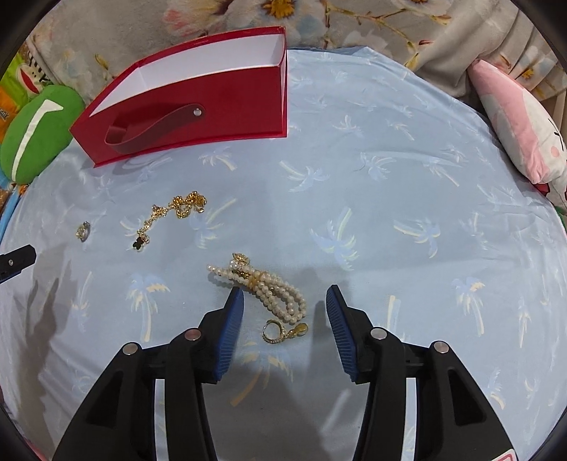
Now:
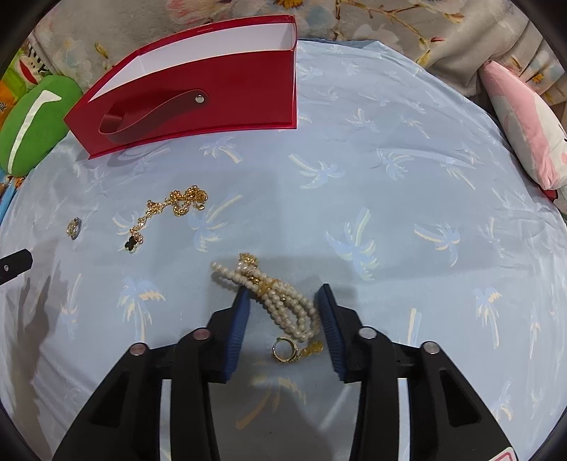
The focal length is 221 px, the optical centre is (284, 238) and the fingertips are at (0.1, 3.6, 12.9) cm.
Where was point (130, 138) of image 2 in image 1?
[134, 148]
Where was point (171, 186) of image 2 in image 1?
[173, 192]
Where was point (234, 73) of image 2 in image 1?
[228, 88]
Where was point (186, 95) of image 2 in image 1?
[185, 108]
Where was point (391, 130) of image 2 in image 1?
[377, 134]
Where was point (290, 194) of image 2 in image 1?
[279, 197]
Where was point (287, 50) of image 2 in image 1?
[276, 65]
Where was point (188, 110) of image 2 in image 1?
[187, 122]
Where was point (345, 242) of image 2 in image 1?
[328, 237]
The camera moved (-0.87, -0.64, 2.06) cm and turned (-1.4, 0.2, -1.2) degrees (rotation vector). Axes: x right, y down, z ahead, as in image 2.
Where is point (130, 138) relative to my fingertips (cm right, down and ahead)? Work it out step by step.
Match in image 1: (134, 148)
Lens distortion: too large to triangulate
Estimated depth ≈ 17.8 cm
Right of the camera ≈ -16.9 cm
Down from the camera ≈ -11.0 cm
Offset = (right, down, depth) − fingertips = (-16.9, -11.0, 17.8) − (0.1, 3.6, 12.9) = (-17.0, -14.6, 4.9) cm
Between the fingers? no
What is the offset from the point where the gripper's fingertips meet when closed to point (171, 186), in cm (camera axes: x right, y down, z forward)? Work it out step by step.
Match in image 1: (173, 192)
Lens distortion: too large to triangulate
Estimated depth ≈ 17.9 cm
Right of the camera ≈ -10.4 cm
Down from the camera ≈ -4.8 cm
Offset = (right, down, depth) − fingertips = (-10.4, -4.8, 17.9) − (0.1, 3.6, 12.9) = (-10.5, -8.4, 5.0) cm
Between the fingers? no
